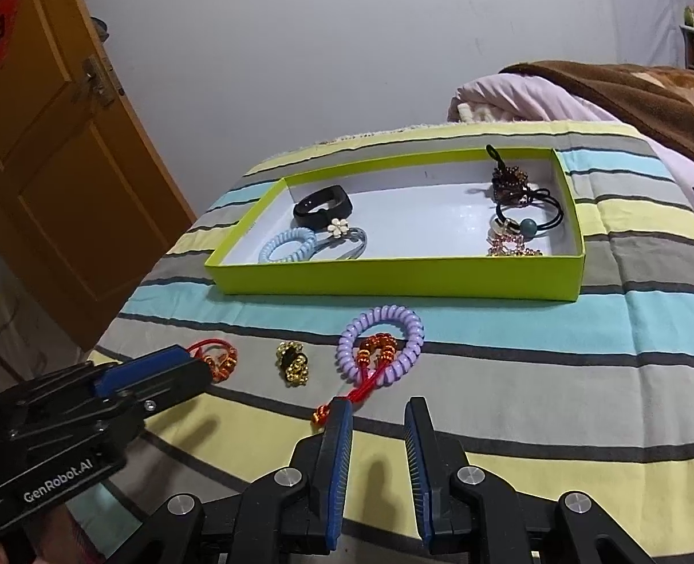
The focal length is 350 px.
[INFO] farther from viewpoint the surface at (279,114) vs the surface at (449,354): the surface at (279,114)
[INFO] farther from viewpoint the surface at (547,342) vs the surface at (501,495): the surface at (547,342)
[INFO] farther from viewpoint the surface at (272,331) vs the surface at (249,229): the surface at (249,229)
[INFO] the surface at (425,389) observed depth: 17.2 cm
